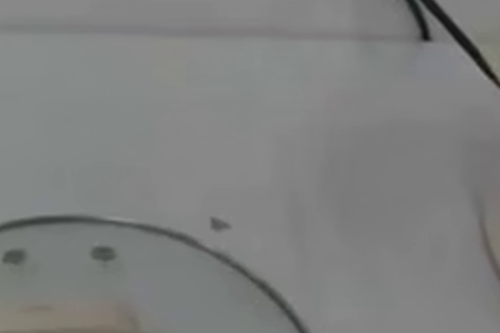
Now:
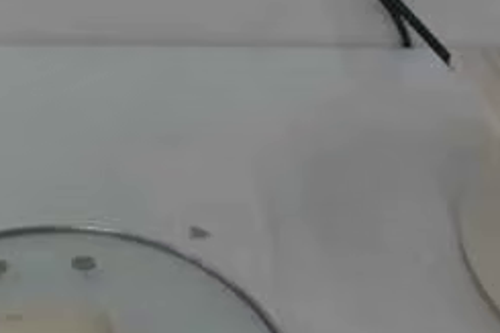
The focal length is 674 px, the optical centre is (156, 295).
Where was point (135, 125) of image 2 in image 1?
[153, 116]
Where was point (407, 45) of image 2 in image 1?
[427, 39]
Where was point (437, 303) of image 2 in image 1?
[462, 298]
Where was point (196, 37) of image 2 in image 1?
[214, 29]
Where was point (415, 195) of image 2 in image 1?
[438, 189]
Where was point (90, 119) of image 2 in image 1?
[108, 110]
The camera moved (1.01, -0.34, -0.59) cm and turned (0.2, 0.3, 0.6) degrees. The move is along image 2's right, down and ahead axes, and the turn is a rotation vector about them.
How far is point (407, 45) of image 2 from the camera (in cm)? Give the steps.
In image 1: (427, 39)
Lens distortion: small
With the camera's turn undone = (427, 39) rotated by (-0.2, -0.3, -0.6) degrees = (420, 39)
Parallax in x = 420 - 407 = 13 px
Pixels from centre = 420 - 156 = 264 px
Depth = (focal length * move right - pixels from centre * move ahead) / parallax = (674 * 1.01 - 264 * (-0.59)) / 13 = (680.74 - (-155.76)) / 13 = 836.5 / 13 = 64.3 cm
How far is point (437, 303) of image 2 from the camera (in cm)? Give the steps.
In image 1: (462, 298)
Lens distortion: small
With the camera's turn undone = (462, 298) rotated by (-0.2, -0.3, -0.6) degrees = (458, 297)
Parallax in x = 458 - 437 = 21 px
Pixels from centre = 458 - 156 = 302 px
Depth = (focal length * move right - pixels from centre * move ahead) / parallax = (674 * 1.01 - 302 * (-0.59)) / 21 = (680.74 - (-178.18)) / 21 = 858.92 / 21 = 40.9 cm
